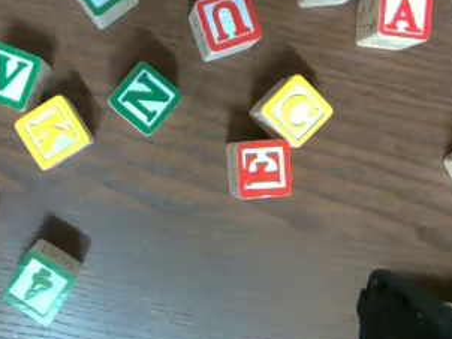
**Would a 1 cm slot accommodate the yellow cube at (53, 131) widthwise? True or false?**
false

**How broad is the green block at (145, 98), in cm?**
3.0

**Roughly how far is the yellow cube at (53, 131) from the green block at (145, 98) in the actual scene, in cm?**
5.2

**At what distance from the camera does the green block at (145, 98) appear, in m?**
0.260

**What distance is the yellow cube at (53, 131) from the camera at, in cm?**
25.8

